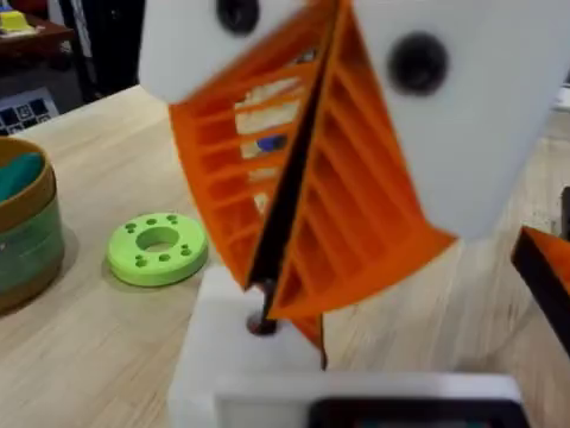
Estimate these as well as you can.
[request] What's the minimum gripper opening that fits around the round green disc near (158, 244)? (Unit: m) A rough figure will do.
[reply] 0.09 m
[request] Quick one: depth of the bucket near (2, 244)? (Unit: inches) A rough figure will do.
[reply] 12 in
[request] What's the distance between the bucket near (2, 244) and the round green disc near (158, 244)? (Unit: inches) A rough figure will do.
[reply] 5 in
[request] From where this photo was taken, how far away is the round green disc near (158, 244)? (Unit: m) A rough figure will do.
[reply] 0.42 m
